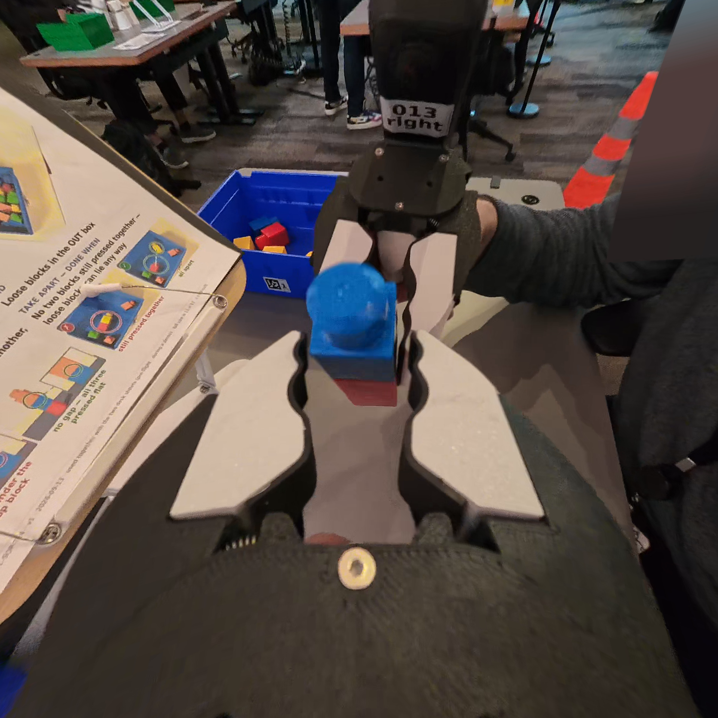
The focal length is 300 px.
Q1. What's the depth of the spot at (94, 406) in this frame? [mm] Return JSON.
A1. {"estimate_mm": 208}

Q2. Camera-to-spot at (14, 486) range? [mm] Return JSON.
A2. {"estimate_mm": 179}

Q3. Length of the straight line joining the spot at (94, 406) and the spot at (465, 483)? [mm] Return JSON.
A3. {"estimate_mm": 250}

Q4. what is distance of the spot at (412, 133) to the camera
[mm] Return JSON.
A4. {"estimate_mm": 183}

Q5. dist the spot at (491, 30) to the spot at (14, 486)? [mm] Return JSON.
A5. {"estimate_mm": 1939}

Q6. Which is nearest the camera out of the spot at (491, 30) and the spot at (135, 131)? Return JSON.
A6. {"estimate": "spot at (491, 30)"}

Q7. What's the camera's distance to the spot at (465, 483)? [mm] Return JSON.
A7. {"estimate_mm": 66}

